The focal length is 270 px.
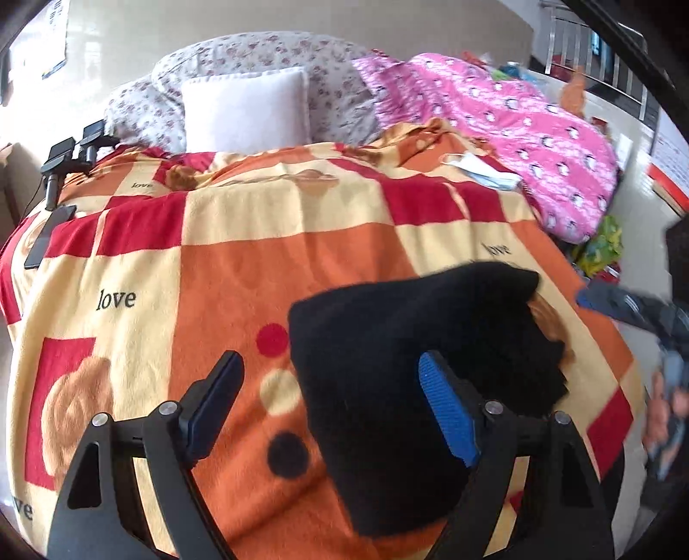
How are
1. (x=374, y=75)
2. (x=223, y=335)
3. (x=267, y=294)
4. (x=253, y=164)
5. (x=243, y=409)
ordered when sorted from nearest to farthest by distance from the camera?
1. (x=243, y=409)
2. (x=223, y=335)
3. (x=267, y=294)
4. (x=253, y=164)
5. (x=374, y=75)

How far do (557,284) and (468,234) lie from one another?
0.174 meters

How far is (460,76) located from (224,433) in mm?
1325

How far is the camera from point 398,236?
30.3 centimetres

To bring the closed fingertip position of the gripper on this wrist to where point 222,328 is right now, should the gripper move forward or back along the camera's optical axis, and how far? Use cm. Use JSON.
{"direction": "forward", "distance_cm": 7.5}

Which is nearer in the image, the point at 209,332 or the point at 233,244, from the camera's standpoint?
the point at 209,332

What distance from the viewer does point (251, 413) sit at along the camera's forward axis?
158mm

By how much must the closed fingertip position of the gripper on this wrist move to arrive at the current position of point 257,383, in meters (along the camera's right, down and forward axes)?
(-0.053, 0.038, 0.045)

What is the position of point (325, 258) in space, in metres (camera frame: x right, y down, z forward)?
(-0.005, -0.023, 0.267)

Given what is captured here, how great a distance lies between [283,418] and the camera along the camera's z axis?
156 millimetres

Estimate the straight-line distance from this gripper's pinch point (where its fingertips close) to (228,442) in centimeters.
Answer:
9.7

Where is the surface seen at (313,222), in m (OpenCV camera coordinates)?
(-0.019, -0.065, 0.285)

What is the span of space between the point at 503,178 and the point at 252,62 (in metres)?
0.834

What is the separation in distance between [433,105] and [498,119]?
0.910 ft

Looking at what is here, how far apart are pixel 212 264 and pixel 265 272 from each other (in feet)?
0.182

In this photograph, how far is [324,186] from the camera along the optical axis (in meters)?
0.304

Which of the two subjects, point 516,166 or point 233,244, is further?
point 516,166

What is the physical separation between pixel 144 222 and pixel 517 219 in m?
0.570

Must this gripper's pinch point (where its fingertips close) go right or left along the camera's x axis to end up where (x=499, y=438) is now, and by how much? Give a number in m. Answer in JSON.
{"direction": "right", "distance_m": 0.048}

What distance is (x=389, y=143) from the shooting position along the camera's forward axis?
0.704m

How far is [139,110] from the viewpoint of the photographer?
1.888 feet

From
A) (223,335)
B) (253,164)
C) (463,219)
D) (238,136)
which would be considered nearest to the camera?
(223,335)

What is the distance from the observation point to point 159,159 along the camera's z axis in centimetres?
55.2

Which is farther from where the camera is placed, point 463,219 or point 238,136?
point 238,136

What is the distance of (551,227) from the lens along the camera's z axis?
1.724 ft

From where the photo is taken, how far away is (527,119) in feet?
1.939

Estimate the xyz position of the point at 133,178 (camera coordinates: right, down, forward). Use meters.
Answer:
(-0.481, -0.251, 0.476)
